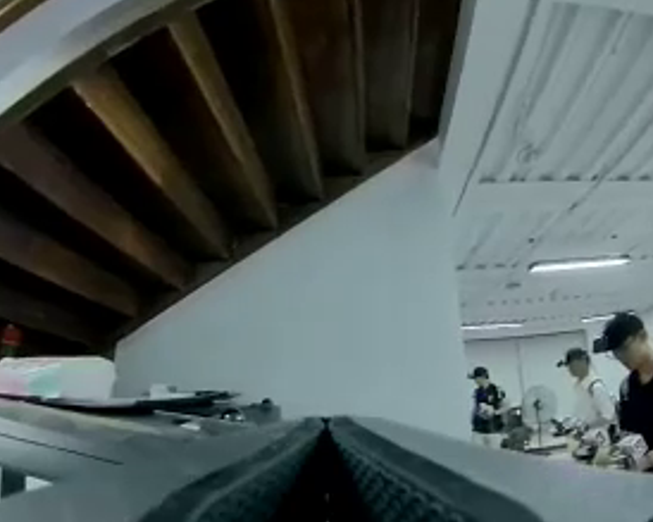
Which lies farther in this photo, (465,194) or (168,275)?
(465,194)

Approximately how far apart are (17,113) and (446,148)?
1866mm

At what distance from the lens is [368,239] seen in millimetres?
1850

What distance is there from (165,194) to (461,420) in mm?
1600

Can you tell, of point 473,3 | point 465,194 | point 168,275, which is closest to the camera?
point 473,3

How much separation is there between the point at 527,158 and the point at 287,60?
2005mm

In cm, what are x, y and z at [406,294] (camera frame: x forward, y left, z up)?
(176.7, -39.7, -16.7)

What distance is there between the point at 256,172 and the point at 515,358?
5780 millimetres

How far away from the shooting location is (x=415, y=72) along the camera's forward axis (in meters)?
1.585

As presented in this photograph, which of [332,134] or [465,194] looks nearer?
[332,134]

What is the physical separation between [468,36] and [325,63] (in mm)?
582

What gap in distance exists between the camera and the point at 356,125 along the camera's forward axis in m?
1.531

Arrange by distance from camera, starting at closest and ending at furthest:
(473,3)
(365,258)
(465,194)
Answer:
(473,3)
(365,258)
(465,194)

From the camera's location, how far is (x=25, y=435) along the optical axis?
1.193ft

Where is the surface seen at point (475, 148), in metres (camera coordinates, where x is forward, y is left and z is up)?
(1.855, -0.826, 0.614)

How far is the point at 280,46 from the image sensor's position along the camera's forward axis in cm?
97.7

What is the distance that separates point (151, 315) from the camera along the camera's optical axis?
1.711 m

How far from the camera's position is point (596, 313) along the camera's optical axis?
5.148 metres

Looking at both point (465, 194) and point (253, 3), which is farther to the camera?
point (465, 194)

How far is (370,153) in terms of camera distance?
1.918 meters

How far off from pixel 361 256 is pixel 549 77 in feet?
4.643

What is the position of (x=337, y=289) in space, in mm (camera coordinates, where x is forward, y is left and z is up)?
(1773, -53, -142)

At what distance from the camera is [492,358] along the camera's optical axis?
5.640 metres
